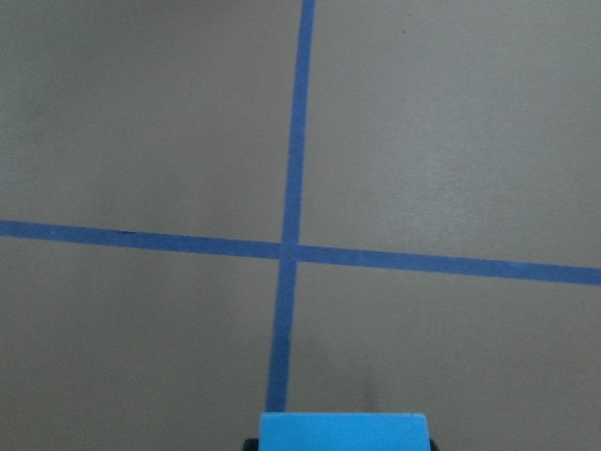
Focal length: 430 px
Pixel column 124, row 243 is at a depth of 9 inches.
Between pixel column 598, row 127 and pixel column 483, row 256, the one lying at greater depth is pixel column 598, row 127.
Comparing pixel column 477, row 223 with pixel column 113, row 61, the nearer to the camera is pixel column 477, row 223.
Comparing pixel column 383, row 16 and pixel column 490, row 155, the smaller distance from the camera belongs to pixel column 490, row 155.
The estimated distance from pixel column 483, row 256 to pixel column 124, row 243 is 7 inches.
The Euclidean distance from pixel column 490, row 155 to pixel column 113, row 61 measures 10 inches.
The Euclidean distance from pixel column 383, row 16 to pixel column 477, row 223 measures 6 inches.
